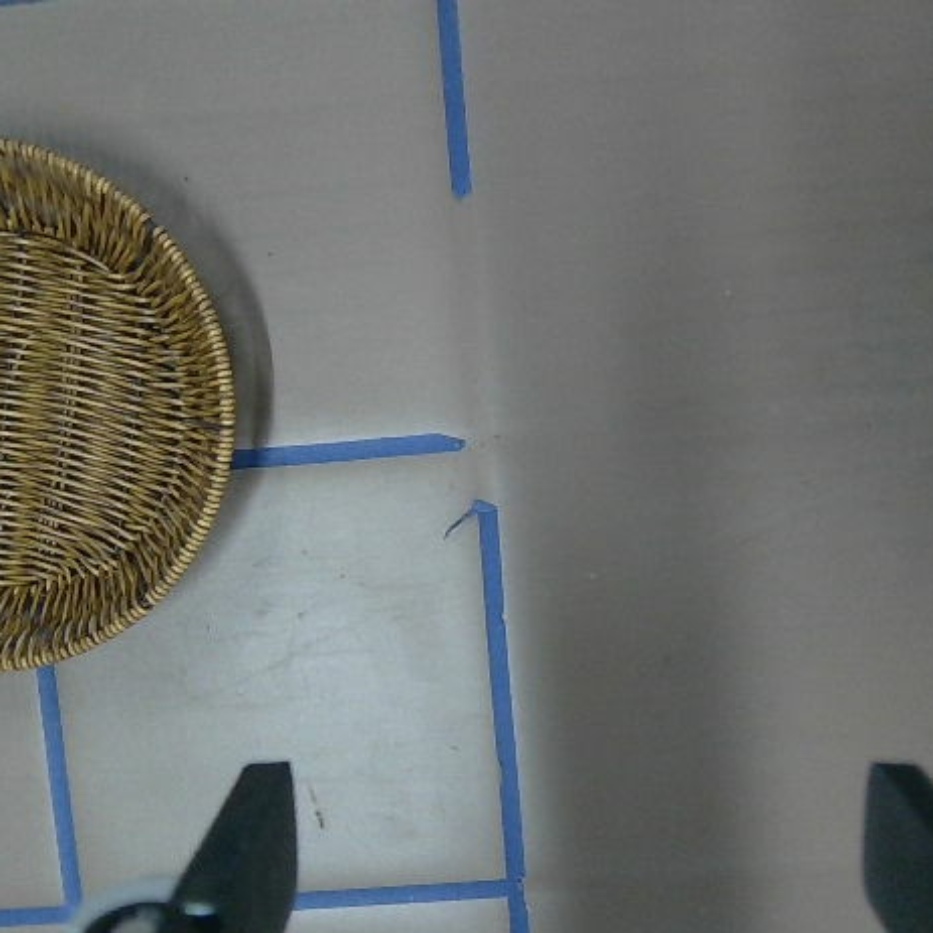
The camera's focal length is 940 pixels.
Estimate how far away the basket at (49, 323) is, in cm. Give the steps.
Physical size ≈ 24.2 cm
Edge pixels: (33, 146), (33, 665)
Size in the image = 665 − 146 = 519 px
Distance from the camera = focal length × physical size / size in the image = 940 × 24.2 / 519 = 43.8 cm
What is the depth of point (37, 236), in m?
0.461
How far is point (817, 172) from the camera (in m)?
0.452
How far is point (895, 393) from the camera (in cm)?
46.4
